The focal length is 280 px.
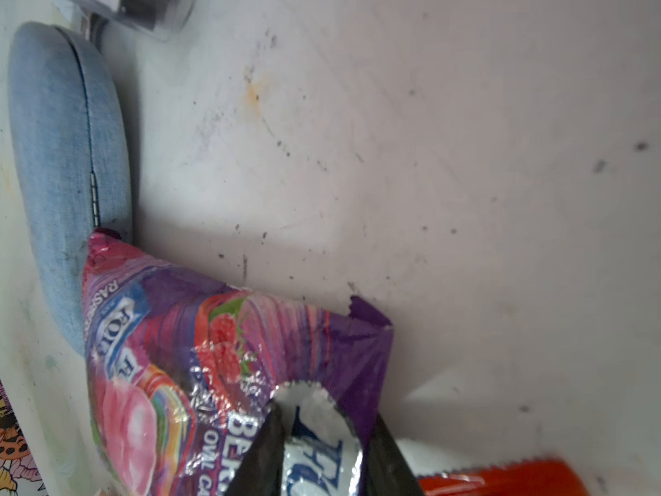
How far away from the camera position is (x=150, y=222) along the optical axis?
140 millimetres

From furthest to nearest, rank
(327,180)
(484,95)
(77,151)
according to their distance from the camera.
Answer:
(77,151) → (327,180) → (484,95)

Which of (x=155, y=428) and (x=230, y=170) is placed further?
(x=230, y=170)

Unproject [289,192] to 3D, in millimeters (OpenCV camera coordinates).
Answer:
(-14, -17, 95)

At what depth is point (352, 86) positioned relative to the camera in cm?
7.9

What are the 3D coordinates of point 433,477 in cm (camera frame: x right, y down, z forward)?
(3.2, 6.8, 8.6)

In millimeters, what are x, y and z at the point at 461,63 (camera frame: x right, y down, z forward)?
(29, -39, 67)

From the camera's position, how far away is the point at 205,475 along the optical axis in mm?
75

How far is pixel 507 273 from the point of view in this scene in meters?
0.069

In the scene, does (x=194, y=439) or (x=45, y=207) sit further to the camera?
(x=45, y=207)

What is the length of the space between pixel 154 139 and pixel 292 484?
13.7 centimetres

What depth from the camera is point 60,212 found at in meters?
0.119

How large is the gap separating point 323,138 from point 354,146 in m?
0.011

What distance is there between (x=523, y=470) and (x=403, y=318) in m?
0.047

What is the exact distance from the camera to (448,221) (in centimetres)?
7.3

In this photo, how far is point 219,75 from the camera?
102 mm

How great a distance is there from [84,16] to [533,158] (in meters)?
0.186

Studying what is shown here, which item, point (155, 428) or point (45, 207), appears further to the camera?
point (45, 207)

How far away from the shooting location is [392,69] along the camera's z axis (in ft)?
0.242

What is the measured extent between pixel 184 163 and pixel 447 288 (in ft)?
0.368

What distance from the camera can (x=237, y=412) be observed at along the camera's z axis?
0.073m

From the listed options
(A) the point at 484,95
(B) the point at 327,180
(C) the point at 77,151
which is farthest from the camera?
(C) the point at 77,151
